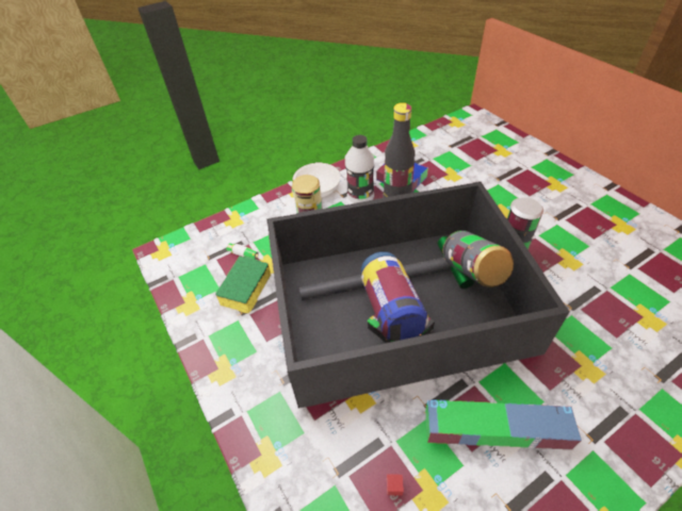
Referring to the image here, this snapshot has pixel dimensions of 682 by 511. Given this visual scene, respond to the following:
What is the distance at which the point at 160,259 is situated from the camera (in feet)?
2.879

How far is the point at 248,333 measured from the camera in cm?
75.1

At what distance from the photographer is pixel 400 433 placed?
627 millimetres

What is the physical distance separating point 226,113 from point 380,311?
94.87 inches

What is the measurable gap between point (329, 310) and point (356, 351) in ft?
0.640

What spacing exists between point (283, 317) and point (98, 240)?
5.729ft

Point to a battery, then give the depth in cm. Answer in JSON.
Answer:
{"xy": [242, 250], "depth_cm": 85.9}

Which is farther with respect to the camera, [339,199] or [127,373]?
[127,373]

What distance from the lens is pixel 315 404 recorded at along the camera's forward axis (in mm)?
659

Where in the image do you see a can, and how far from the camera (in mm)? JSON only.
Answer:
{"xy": [478, 259], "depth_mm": 662}

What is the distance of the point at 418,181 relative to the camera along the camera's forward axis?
3.200 ft

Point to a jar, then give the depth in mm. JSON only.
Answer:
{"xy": [393, 297], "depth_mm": 655}

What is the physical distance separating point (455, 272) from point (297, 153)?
5.808ft

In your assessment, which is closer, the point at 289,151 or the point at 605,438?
the point at 605,438

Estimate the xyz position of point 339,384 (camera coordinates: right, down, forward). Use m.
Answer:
(-0.002, 0.186, 0.628)

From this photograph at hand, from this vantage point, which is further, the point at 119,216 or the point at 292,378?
the point at 119,216

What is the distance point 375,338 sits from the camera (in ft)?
2.395

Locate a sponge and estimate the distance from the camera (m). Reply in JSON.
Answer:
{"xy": [243, 284], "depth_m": 0.777}

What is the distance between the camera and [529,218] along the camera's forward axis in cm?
72.2

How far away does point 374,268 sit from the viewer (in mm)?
715

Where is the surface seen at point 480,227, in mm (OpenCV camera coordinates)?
(263, -53, 824)
